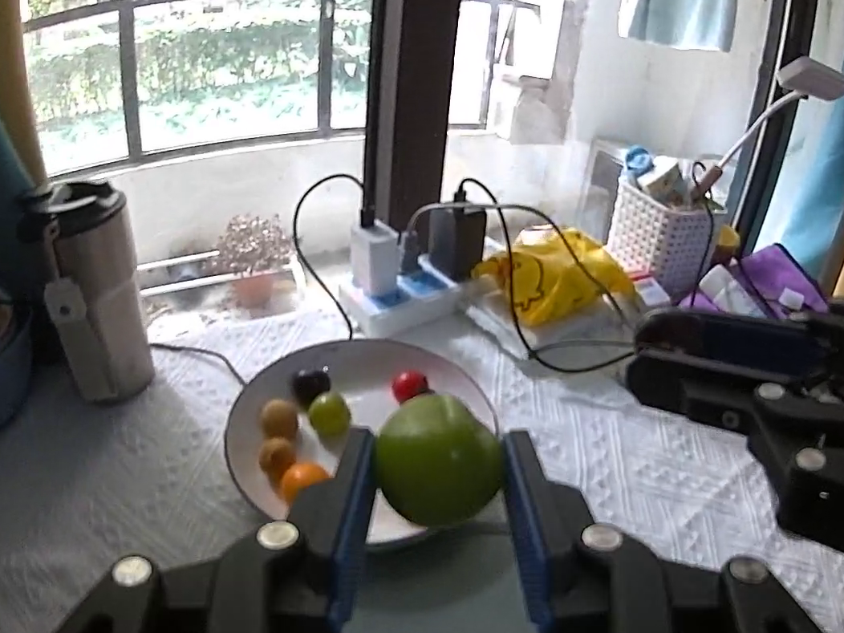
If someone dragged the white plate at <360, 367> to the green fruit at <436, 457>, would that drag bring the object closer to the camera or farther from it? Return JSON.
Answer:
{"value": "closer"}
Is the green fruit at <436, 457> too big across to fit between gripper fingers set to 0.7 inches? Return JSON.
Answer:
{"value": true}
